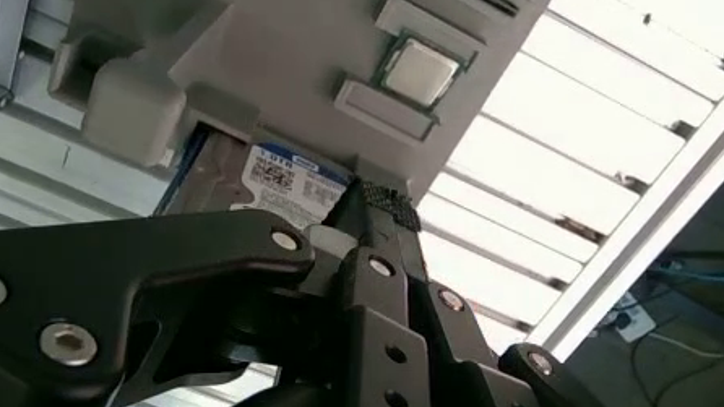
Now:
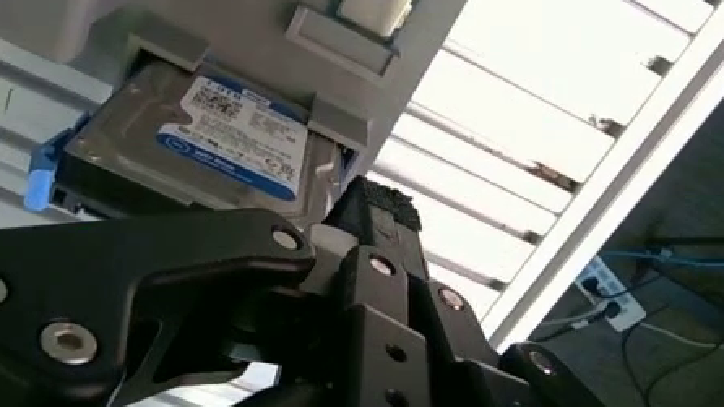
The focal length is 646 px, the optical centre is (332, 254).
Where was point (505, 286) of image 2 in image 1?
[532, 328]
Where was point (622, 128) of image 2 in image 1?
[646, 186]
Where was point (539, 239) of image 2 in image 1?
[565, 286]
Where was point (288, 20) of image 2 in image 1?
[336, 90]
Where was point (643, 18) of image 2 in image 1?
[669, 87]
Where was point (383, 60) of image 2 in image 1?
[424, 127]
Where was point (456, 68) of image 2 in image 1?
[494, 133]
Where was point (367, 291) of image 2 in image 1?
on the gripper
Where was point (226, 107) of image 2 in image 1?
[281, 178]
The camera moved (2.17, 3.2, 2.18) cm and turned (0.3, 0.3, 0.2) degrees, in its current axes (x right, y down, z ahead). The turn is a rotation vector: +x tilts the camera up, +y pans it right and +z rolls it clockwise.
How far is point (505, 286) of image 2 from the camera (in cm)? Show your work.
Match in image 1: (532, 328)
Lens distortion: small
With the camera's turn undone = (532, 328) rotated by (-0.3, -0.3, -0.2) degrees = (529, 331)
Shift in y = 331 - 286 = 45 px
Pixels from centre = 331 - 254 = 77 px
Depth = (focal length · move down - pixels from centre · move ahead) / shift = (646 · 3.2 - 77 · 2.18) / 45 = (2067.2 - 167.86) / 45 = 1899.34 / 45 = 42.2 cm
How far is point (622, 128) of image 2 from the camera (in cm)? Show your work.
Match in image 1: (646, 186)
Lens distortion: small
With the camera's turn undone = (646, 186) rotated by (-0.3, -0.3, -0.2) degrees = (641, 188)
Shift in y = 188 - 128 = 60 px
Pixels from centre = 188 - 254 = -66 px
Depth = (focal length · move down - pixels from centre · move ahead) / shift = (646 · 3.2 - (-66) · 2.18) / 60 = (2067.2 - (-143.88)) / 60 = 2211.08 / 60 = 36.9 cm
